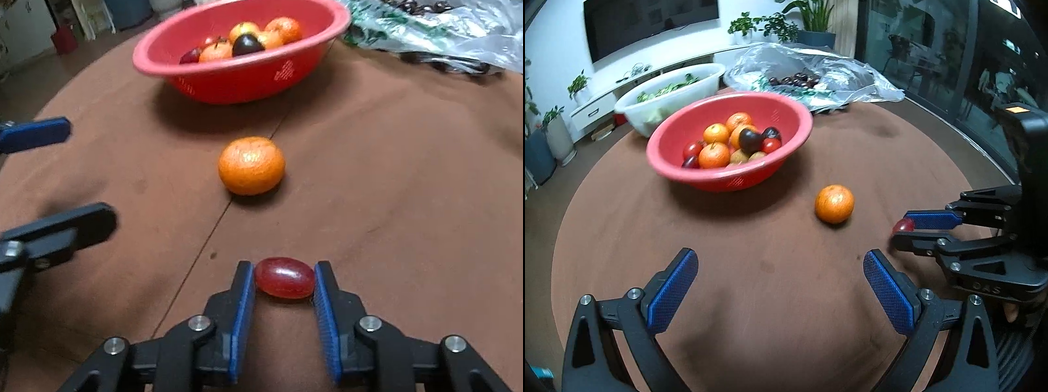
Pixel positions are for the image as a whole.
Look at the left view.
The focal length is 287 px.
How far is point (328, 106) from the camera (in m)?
0.21
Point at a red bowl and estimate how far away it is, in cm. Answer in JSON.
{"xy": [235, 79], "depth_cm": 17.8}
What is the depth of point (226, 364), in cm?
6.5
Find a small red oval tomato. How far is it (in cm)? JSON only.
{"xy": [284, 277], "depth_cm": 11.9}
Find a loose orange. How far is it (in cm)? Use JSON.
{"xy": [251, 166], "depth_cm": 14.4}
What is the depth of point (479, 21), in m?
0.18
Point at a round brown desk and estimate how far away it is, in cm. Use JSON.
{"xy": [422, 200], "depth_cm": 15.2}
